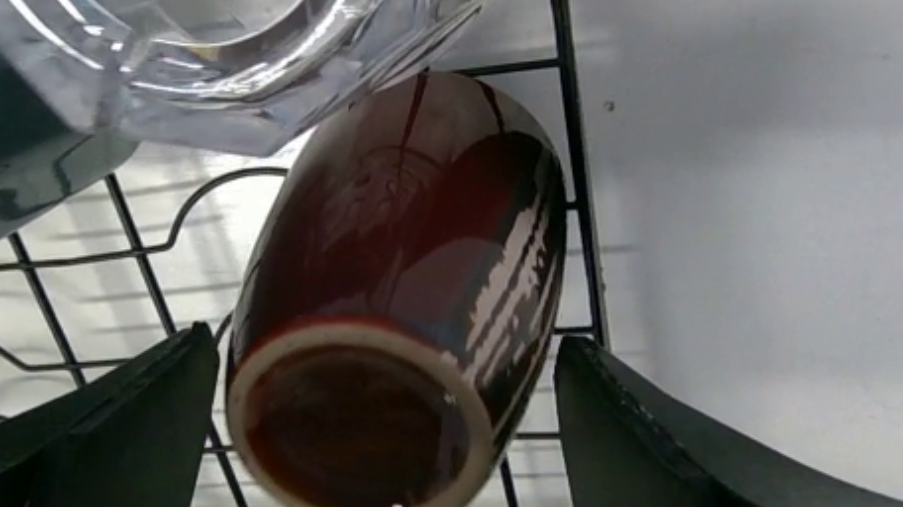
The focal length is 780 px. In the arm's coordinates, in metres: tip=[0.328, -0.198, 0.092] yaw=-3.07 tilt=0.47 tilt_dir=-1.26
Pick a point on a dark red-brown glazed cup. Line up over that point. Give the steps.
Dark red-brown glazed cup: pixel (402, 286)
Where the gripper would land: (384, 348)
Gap right in the image ≈ 0.007 m
Gap up in the image ≈ 0.027 m
Image right, in the arm's axes = (cos(yaw), sin(yaw)) = (cos(-3.07), sin(-3.07)) = (-0.997, -0.072)
Image up, in the arm's axes = (-sin(yaw), cos(yaw)) = (0.072, -0.997)
Move = gap right × image right + gap up × image up = 0.007 × (-0.997, -0.072) + 0.027 × (0.072, -0.997) = (-0.005, -0.027) m
Target = tip + move = (0.328, -0.198) + (-0.005, -0.027) = (0.323, -0.225) m
Length of the move = √((-0.005)² + (-0.027)²) = 0.027 m
Already lined up (within 0.02 m)? 0.027 ≥ 0.02, so no
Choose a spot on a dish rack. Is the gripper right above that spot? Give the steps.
Dish rack: pixel (14, 311)
Where the gripper would land: (384, 348)
Gap right in the image ≈ -0.144 m
Gap up in the image ≈ -0.050 m (measured parallel to the ground, though from here the point appears above the landing spot)
Image right, in the arm's axes = (cos(yaw), sin(yaw)) = (cos(-3.07), sin(-3.07)) = (-0.997, -0.072)
Image up, in the arm's axes = (-sin(yaw), cos(yaw)) = (0.072, -0.997)
Move = gap right × image right + gap up × image up = -0.144 × (-0.997, -0.072) + (-0.050) × (0.072, -0.997) = (0.140, 0.060) m
Target = tip + move = (0.328, -0.198) + (0.140, 0.060) = (0.468, -0.138) m
Length of the move = √(0.140² + 0.060²) = 0.152 m
Lined up (within 0.02 m)? 0.152 ≥ 0.02, so no
